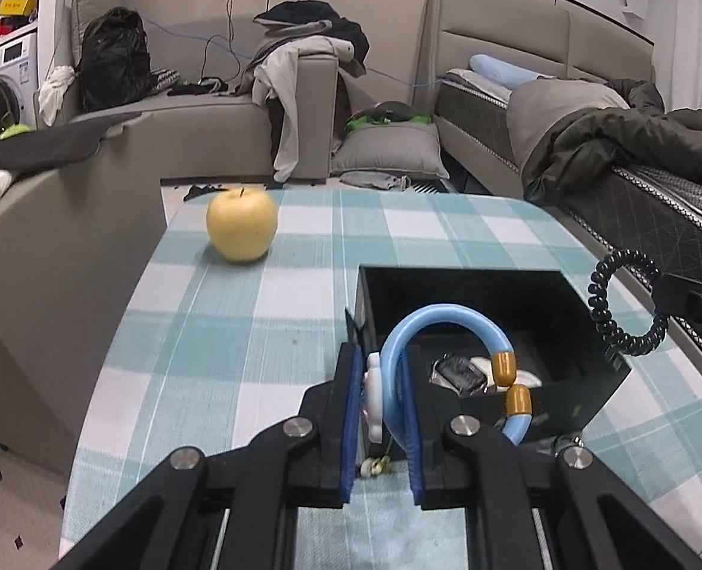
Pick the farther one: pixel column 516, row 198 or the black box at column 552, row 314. pixel column 516, row 198
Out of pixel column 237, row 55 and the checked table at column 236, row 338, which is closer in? the checked table at column 236, row 338
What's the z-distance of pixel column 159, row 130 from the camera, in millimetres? 1168 mm
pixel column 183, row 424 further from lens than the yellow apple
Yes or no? no
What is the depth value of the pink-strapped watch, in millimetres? not in the image
